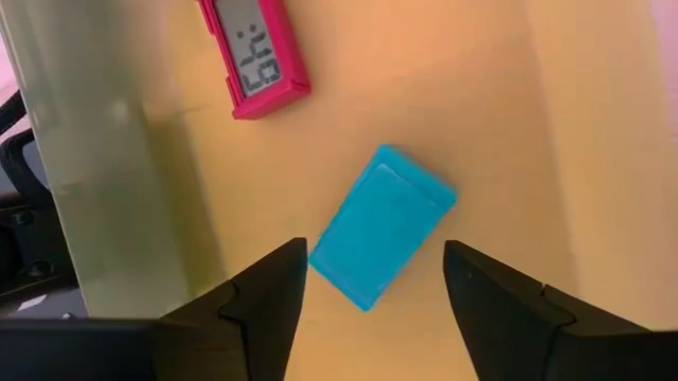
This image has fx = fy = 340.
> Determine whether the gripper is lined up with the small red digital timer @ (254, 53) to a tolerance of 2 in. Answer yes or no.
No
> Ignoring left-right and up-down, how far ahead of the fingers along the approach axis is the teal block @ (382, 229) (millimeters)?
25 mm
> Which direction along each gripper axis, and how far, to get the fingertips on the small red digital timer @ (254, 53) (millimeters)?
48 mm to the left, 62 mm up and 64 mm forward
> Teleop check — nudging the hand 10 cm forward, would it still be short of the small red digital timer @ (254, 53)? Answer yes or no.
No
